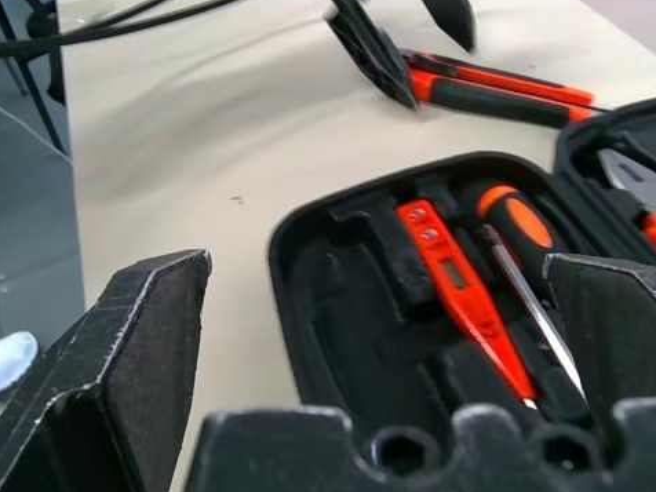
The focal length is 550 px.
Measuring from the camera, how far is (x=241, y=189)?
1.024ft

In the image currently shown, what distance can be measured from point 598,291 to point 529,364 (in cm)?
13.5

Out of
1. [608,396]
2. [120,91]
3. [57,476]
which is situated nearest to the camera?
[57,476]

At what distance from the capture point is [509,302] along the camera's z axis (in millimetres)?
231

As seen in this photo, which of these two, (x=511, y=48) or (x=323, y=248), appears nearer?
(x=323, y=248)

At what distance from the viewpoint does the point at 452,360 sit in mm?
208

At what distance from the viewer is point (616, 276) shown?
0.078 m

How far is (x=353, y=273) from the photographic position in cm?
25.2

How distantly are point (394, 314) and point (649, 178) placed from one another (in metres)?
0.143

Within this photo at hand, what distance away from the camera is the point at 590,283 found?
0.086 m

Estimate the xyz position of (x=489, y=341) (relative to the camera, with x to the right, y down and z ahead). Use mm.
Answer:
(64, 37, 213)

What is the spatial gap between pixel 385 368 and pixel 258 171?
0.150 meters

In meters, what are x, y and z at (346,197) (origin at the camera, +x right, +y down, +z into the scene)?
(0.009, -0.023, 0.260)

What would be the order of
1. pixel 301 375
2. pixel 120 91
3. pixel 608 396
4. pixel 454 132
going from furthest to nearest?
pixel 120 91 > pixel 454 132 > pixel 301 375 > pixel 608 396

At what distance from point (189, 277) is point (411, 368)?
0.480 feet

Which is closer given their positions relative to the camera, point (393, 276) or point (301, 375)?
point (301, 375)

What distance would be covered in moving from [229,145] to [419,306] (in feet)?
0.554

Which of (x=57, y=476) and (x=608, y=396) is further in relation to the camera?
(x=608, y=396)

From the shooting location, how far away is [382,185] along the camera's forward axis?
0.263 m

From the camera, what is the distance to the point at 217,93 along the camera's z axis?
1.226 ft

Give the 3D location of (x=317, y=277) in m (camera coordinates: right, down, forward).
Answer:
(-0.004, 0.014, 0.249)

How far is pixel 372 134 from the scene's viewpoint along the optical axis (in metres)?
0.331

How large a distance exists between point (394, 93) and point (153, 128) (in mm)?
156
